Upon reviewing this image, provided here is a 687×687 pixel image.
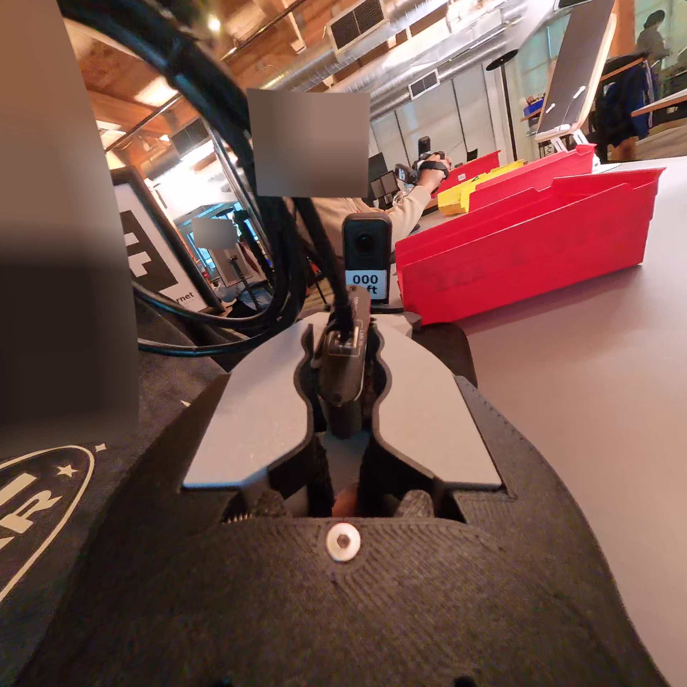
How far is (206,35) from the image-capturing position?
3.980 m

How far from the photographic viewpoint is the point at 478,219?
519 millimetres

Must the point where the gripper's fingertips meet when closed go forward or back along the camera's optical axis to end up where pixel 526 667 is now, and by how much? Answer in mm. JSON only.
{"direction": "back", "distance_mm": 107}

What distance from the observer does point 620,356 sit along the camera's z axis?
0.244 m

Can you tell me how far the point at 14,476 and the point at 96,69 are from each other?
5.161m

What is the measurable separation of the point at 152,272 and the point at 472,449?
0.652 metres

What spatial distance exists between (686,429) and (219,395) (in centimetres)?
26.5

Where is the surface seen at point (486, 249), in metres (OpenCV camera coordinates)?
(0.172, -0.113, 0.347)

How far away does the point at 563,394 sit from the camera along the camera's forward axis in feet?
0.765

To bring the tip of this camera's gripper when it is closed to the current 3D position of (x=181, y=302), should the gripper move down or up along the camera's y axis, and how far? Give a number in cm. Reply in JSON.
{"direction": "up", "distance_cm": 7.6}

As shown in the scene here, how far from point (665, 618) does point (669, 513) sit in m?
0.051

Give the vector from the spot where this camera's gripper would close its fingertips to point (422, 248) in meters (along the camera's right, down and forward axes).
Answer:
(0.149, -0.170, 0.400)

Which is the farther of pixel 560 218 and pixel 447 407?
pixel 560 218

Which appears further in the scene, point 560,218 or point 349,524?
point 560,218

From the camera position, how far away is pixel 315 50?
3.635m

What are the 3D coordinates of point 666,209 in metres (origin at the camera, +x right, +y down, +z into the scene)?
(0.510, -0.212, 0.455)

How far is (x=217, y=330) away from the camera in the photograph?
14.89 inches

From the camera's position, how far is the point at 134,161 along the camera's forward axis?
4566mm

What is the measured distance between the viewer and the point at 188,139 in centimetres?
432.6

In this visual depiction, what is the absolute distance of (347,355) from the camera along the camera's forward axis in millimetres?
138

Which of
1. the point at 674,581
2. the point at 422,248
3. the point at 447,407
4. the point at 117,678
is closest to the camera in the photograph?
the point at 117,678

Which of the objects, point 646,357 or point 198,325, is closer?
point 646,357

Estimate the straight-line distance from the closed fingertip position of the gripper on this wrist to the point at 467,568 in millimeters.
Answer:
109

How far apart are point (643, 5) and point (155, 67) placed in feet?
24.306

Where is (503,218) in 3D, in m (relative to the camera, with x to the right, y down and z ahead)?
(0.284, -0.223, 0.512)

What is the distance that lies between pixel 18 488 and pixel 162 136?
614.8 centimetres

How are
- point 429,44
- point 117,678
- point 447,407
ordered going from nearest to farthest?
point 117,678 → point 447,407 → point 429,44
